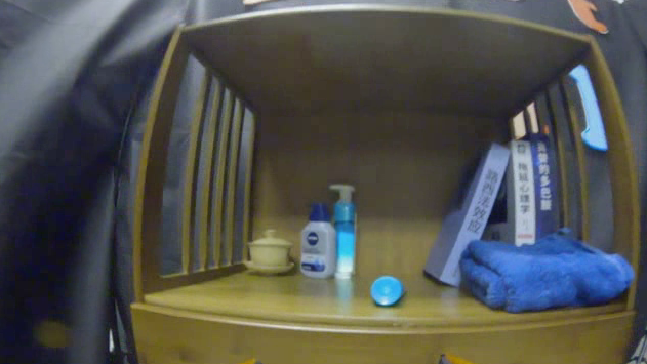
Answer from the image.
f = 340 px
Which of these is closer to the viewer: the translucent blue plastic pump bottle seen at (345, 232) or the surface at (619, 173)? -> The surface at (619, 173).
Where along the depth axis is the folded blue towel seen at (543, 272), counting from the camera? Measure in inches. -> 10.3 in.
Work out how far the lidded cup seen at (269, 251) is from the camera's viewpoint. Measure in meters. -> 0.562 m.
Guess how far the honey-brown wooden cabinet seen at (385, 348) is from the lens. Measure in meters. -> 0.249 m.
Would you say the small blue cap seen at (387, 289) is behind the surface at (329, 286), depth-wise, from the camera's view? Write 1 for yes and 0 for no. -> 0
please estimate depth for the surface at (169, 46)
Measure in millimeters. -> 378 mm.
